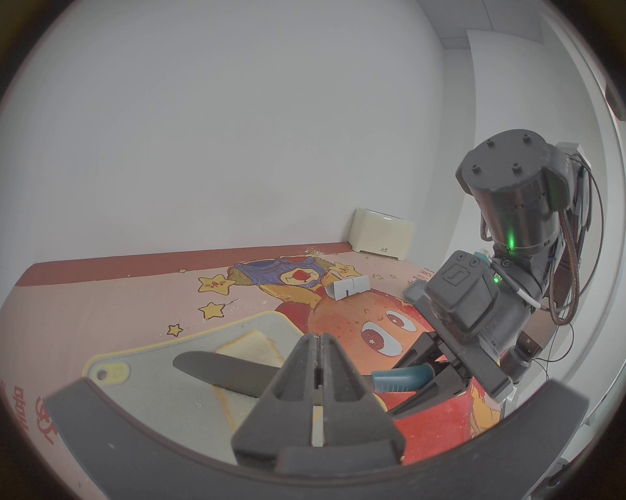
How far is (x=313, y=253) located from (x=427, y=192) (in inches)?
47.38

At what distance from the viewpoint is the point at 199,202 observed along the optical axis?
335mm

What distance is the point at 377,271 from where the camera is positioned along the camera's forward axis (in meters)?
0.490

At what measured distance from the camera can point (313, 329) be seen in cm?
22.6

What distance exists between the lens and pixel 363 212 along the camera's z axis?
61.6 centimetres

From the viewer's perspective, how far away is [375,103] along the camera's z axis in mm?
545

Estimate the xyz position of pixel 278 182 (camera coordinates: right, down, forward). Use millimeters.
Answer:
(-100, -185, 444)

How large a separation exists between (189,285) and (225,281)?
0.206 ft

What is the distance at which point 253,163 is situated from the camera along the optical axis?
38.2 cm

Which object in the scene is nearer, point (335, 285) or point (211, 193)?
point (335, 285)

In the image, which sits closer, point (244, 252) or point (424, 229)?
point (244, 252)

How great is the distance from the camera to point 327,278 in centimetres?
38.2

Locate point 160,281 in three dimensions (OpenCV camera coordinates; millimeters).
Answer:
(-263, 54, 226)

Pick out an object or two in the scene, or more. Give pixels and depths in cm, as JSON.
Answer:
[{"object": "small white folded card", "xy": [349, 286], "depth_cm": 32.2}, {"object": "cream toaster", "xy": [380, 234], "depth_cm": 61.3}]

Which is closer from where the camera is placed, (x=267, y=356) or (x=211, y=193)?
(x=267, y=356)

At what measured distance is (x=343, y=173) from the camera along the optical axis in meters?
0.583

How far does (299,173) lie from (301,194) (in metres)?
0.063

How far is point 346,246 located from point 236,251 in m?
0.418
